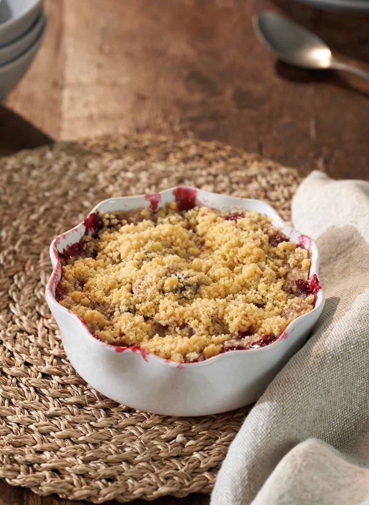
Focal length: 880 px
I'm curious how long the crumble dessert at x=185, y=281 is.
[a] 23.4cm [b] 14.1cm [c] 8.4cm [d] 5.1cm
b
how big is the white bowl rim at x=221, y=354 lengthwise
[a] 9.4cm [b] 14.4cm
b
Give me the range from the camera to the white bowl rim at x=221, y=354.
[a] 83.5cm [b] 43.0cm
b
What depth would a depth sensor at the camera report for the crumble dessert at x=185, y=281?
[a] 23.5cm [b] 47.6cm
b
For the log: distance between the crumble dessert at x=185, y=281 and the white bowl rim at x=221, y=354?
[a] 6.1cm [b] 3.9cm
a
